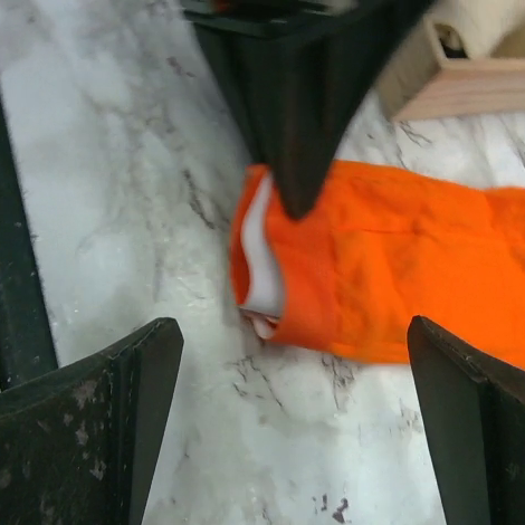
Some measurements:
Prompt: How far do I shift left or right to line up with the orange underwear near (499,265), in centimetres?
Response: I'd say 11 cm right.

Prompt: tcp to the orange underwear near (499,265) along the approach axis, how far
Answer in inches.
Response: 3 in.

